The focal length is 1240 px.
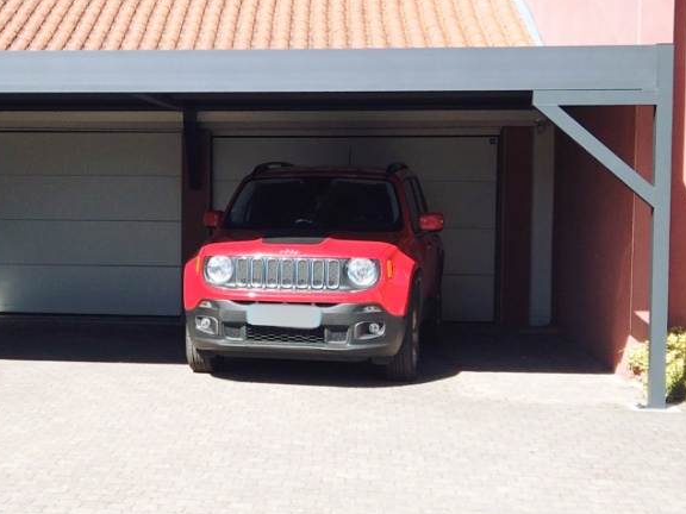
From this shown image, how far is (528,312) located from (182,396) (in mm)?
5963

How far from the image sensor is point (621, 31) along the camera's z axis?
37.9ft

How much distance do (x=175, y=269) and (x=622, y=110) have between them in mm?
5740

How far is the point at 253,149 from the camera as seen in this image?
1491 cm

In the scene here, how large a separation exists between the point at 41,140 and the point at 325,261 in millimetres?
5838

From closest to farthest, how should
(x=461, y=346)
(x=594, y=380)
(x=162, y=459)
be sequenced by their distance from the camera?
(x=162, y=459) → (x=594, y=380) → (x=461, y=346)

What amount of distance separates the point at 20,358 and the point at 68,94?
320 cm

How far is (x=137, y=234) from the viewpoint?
14842 millimetres

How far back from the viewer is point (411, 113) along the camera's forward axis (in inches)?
578

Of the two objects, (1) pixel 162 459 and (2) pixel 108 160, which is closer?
(1) pixel 162 459

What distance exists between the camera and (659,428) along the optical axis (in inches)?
366

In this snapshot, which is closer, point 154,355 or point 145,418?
point 145,418

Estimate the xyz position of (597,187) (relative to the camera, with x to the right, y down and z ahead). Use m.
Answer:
(2.44, -0.68, 12.69)

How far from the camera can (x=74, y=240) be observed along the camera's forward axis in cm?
1481

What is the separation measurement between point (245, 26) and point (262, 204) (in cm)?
411

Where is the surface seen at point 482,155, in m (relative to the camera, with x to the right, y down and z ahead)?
(1.59, -1.19, 14.89)

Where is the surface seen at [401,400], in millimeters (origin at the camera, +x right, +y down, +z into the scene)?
(455, 1153, 10184)

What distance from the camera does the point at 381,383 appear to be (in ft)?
35.8

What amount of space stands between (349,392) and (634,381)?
248cm

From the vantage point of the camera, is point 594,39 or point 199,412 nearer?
point 199,412

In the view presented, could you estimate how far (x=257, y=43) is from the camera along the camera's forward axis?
14231mm

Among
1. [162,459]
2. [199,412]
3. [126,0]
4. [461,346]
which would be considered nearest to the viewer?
[162,459]

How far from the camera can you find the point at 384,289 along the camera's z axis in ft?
33.8
